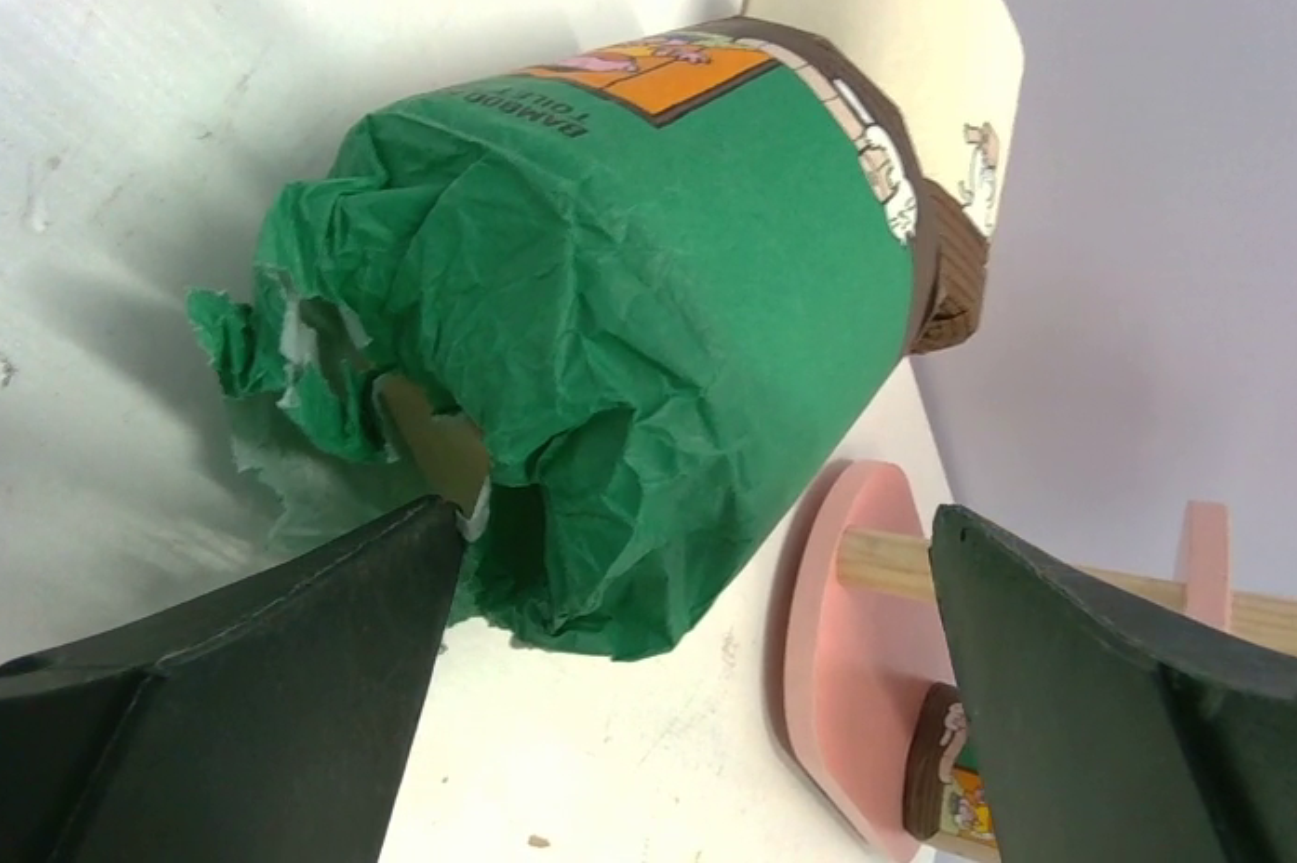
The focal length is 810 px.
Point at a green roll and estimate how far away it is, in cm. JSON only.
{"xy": [611, 238], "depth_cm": 12.8}
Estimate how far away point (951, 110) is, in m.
0.25
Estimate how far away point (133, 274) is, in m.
0.14
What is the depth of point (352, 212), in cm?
13.1
